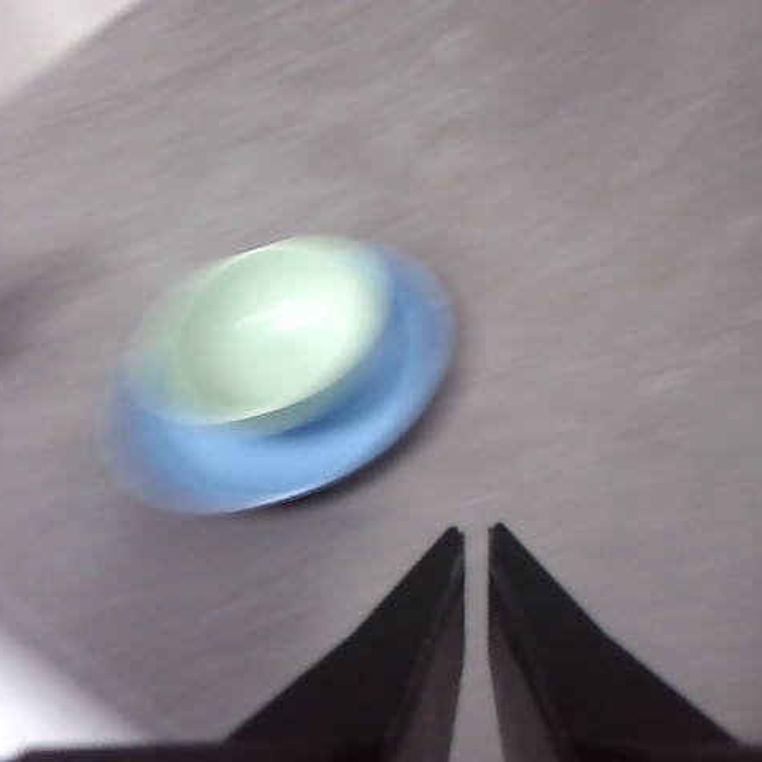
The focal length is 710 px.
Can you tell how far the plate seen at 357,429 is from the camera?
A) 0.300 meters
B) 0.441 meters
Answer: B
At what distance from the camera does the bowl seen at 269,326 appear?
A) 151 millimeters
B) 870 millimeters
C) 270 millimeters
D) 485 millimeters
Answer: D
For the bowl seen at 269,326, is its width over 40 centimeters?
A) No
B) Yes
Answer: A
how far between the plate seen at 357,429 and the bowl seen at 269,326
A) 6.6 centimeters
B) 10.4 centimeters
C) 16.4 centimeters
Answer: B
